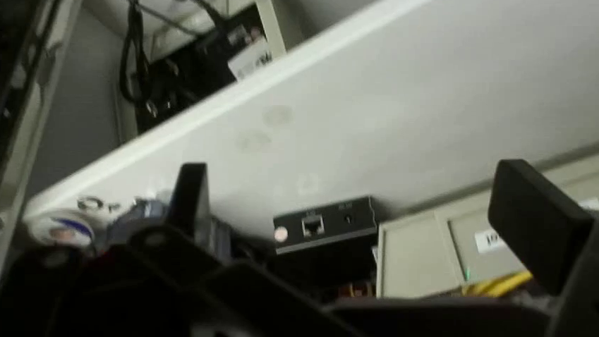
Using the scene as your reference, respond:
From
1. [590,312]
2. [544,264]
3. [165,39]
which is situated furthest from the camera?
[165,39]

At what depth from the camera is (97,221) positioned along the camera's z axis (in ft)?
1.350

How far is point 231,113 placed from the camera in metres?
0.352

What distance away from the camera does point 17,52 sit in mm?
460

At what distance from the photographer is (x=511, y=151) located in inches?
16.71

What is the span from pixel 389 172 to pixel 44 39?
356 mm

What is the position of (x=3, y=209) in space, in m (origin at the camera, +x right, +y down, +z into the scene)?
(-0.225, 0.031, 0.385)

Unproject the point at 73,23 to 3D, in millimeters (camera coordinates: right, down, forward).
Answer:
(-241, -155, 538)

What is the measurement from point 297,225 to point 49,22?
0.326m

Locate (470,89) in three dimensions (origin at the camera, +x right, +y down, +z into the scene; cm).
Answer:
(11.7, -5.5, 36.1)

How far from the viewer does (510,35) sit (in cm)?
32.8

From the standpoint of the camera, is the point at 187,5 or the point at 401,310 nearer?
the point at 401,310

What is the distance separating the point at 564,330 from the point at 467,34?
0.273m

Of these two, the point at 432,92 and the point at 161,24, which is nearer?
the point at 432,92

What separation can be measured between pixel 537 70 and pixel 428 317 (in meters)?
0.312

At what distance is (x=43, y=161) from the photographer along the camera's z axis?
45.8 centimetres

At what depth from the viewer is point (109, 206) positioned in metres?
0.404

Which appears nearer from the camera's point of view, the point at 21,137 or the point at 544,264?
the point at 544,264

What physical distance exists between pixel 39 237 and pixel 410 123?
30.1cm

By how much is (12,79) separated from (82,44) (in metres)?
0.155

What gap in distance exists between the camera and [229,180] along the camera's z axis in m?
0.408

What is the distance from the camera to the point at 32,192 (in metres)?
0.428

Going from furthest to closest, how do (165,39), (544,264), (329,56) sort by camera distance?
(165,39) > (329,56) > (544,264)
